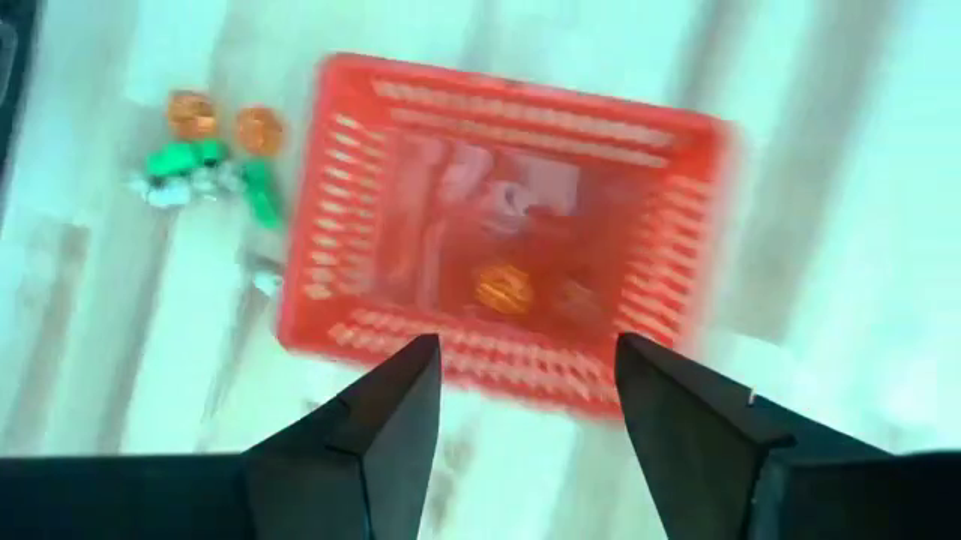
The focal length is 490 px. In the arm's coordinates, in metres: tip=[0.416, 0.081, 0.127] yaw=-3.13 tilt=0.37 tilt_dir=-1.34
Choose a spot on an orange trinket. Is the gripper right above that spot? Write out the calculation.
Orange trinket: at (503, 288)
Where the gripper would land: (534, 307)
Offset right in the picture ≈ -0.015 m
Offset up in the picture ≈ 0.009 m
Picture right, in the arm's axes = (cos(yaw), sin(yaw)) = (cos(-3.13), sin(-3.13)) = (-1.000, -0.012)
Picture up, in the arm's axes = (-sin(yaw), cos(yaw)) = (0.012, -1.000)
Move = offset right × picture right + offset up × picture up = -0.015 × (-1.000, -0.012) + 0.009 × (0.012, -1.000) = (0.015, -0.009) m
Target = tip + move = (0.416, 0.081) + (0.015, -0.009) = (0.431, 0.072) m
Length of the move = √(0.015² + (-0.009)²) = 0.017 m
Lined up (within 0.02 m)? 0.017 < 0.02, so yes
